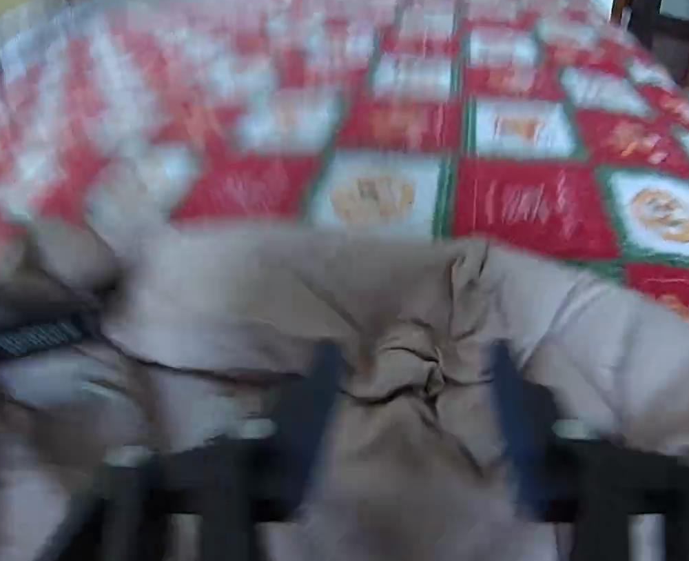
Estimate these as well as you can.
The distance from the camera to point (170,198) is 11.5in.
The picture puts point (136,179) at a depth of 12.4in.
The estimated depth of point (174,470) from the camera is 2.7in.
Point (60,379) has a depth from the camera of 6.0in.
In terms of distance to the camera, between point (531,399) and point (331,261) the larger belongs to point (331,261).
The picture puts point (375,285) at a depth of 6.5in.
